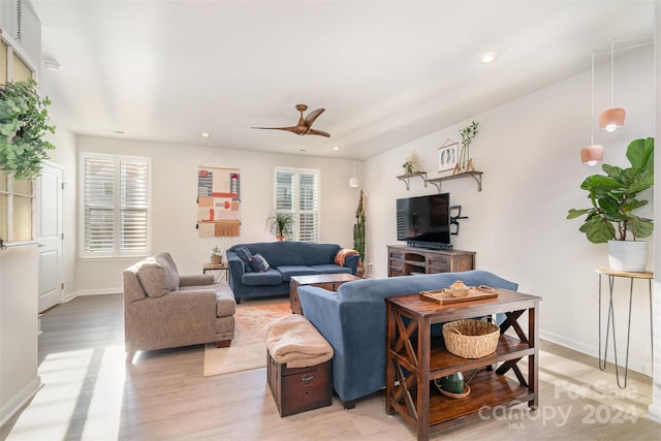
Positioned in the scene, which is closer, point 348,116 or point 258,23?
point 258,23

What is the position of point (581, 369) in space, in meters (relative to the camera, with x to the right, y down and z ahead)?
(2.24, 1.33, 2.71)

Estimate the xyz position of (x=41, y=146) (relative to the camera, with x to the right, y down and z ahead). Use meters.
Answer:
(-1.80, -0.46, 1.89)

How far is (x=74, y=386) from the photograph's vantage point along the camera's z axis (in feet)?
7.84

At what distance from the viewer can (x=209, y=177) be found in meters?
6.03

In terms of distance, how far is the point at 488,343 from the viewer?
1923 mm

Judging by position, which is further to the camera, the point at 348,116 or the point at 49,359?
the point at 348,116

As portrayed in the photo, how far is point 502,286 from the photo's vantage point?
2.39 m

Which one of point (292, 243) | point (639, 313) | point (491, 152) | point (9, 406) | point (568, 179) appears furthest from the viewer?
point (292, 243)

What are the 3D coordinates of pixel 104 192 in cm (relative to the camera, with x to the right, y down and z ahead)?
(-406, -50, 545)

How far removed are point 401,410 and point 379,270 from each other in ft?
15.3

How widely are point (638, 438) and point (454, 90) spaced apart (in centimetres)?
327

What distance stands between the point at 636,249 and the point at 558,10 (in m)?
1.91

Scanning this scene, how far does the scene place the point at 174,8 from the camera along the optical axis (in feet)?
7.02

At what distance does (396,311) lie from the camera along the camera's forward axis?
6.48 feet

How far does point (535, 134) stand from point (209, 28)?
3.55 m

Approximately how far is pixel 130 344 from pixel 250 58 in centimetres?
289

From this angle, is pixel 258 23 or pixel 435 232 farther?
pixel 435 232

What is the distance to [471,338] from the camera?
188cm

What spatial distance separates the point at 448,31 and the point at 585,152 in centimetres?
162

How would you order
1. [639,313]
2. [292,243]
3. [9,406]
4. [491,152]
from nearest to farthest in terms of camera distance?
[9,406], [639,313], [491,152], [292,243]

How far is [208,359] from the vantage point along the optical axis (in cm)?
289

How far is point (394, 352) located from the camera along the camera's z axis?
202 cm
